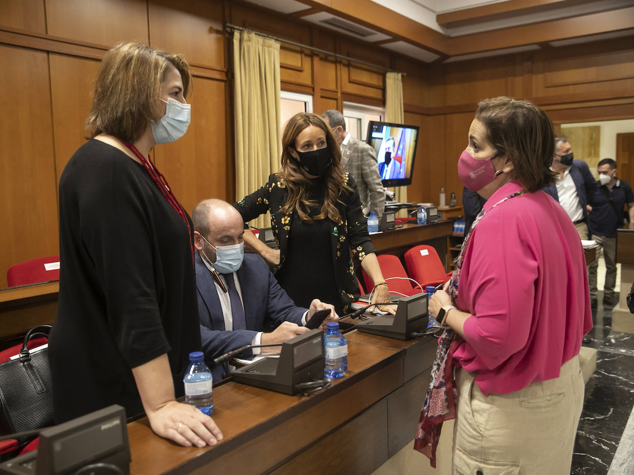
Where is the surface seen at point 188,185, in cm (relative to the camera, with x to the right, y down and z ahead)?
(-116, -47, 471)

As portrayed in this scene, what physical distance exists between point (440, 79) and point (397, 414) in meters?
7.42

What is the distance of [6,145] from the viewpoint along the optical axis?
3529 mm

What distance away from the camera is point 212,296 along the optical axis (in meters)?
1.85

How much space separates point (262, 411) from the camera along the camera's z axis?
1.25 meters

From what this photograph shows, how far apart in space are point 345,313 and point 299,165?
2.30 ft

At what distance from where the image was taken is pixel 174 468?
992mm

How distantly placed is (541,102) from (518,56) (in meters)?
0.76

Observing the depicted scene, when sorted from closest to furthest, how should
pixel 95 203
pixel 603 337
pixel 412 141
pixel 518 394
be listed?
1. pixel 95 203
2. pixel 518 394
3. pixel 603 337
4. pixel 412 141

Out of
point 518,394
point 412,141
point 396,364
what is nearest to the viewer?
point 518,394

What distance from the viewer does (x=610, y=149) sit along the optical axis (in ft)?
23.8

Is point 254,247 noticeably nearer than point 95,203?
No

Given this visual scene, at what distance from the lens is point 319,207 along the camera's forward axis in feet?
7.61

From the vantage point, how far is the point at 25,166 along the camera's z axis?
3638 millimetres

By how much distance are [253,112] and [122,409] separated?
14.4ft

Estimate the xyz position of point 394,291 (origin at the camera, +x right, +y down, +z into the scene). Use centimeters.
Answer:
(50, 34, 331)

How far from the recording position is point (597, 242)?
219 inches

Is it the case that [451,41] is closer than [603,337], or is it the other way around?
[603,337]

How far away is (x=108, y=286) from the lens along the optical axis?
1020mm

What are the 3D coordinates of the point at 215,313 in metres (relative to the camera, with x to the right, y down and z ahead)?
(-0.36, 0.27, 1.85)

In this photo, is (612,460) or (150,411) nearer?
(150,411)

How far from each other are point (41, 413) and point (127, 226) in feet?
2.68

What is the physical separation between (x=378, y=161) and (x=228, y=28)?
2.20m
